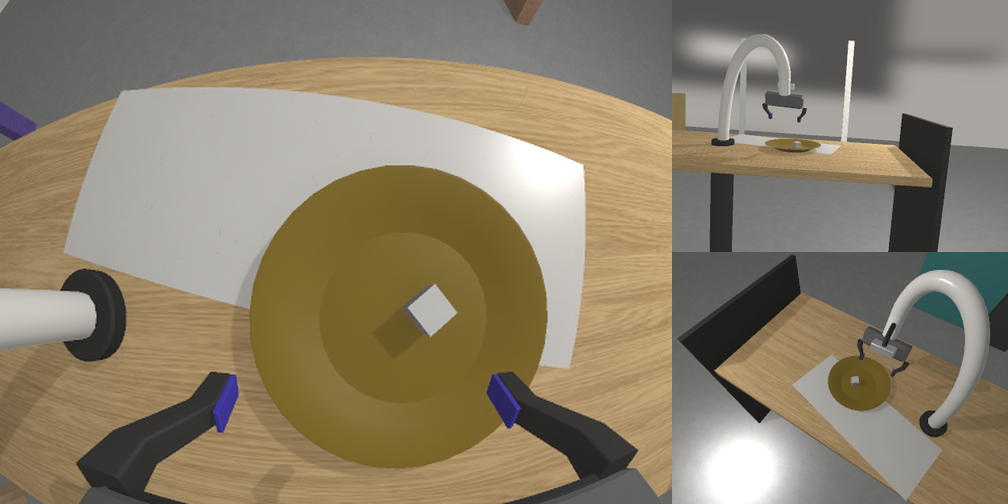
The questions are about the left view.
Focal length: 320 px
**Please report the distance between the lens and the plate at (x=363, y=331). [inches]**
About 9.3 inches

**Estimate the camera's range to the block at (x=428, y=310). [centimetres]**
About 21.2 centimetres

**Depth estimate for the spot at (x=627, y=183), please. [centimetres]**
About 25.2 centimetres

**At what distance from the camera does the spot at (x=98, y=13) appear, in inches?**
About 48.7 inches

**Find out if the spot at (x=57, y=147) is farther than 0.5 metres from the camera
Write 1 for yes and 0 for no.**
0

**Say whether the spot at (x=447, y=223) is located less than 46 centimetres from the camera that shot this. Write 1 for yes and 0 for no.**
1

